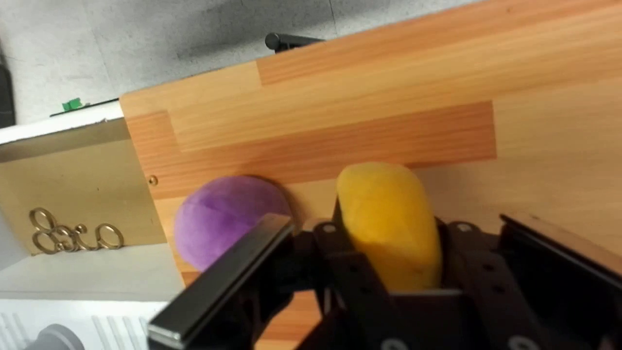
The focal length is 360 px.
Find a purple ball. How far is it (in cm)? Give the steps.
Location: (223, 209)
Endpoints: (176, 245), (272, 184)
Span in the image = √((272 − 176)² + (245 − 184)²) = 114 px
Real span ≈ 6.3 cm
Depth = focal length × real span ÷ span in the image = 360 × 6.3 ÷ 114 = 19.9 cm
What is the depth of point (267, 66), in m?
0.205
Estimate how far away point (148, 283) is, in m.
0.325
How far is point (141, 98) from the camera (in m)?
0.238
